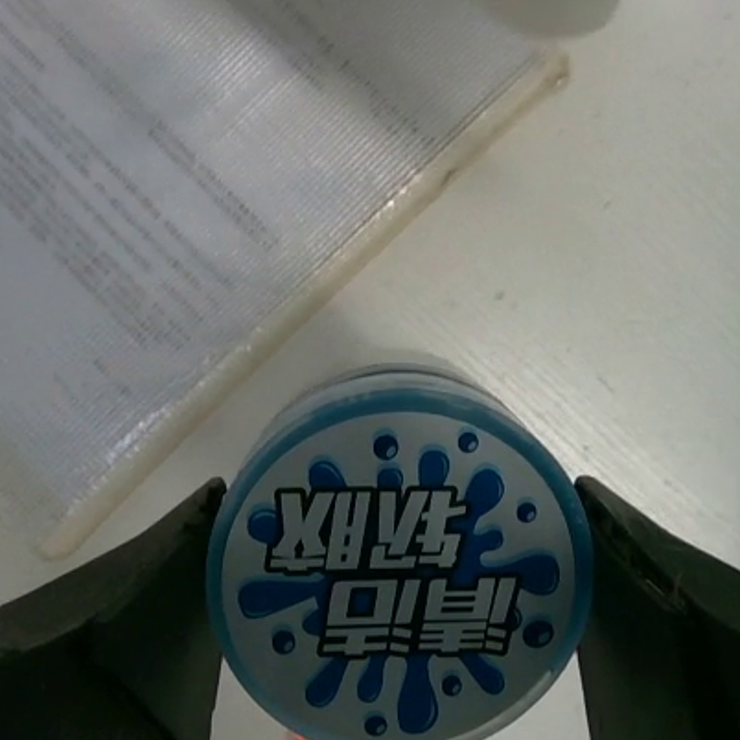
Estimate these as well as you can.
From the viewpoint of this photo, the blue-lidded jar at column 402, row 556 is 11.0 centimetres away.
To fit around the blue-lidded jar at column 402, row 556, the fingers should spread 5.9 centimetres.
